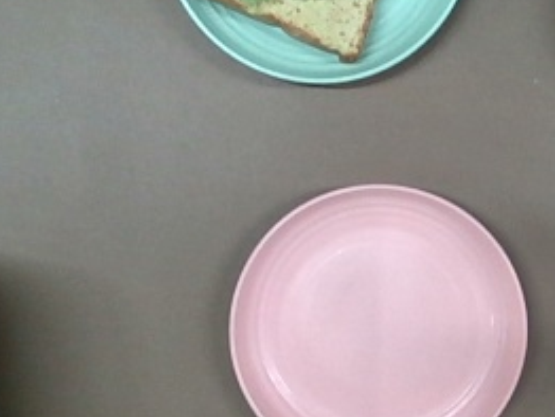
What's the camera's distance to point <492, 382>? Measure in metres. 0.546 metres
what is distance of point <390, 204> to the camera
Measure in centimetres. 55.4 centimetres
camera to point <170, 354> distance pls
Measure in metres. 0.582 metres
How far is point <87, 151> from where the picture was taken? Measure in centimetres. 57.8 centimetres
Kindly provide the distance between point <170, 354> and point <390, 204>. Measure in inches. 7.3 inches
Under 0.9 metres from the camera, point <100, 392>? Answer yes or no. Yes
